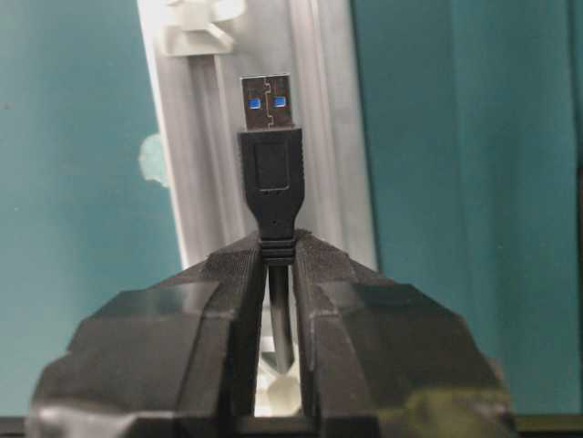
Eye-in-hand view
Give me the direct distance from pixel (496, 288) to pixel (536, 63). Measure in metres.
~0.085 metres
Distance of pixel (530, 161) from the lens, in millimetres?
~221 millimetres
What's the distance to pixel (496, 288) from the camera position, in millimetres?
~227 millimetres
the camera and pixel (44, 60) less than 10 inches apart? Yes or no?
yes
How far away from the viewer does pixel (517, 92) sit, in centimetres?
~21.6 centimetres
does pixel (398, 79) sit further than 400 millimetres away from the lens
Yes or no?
no
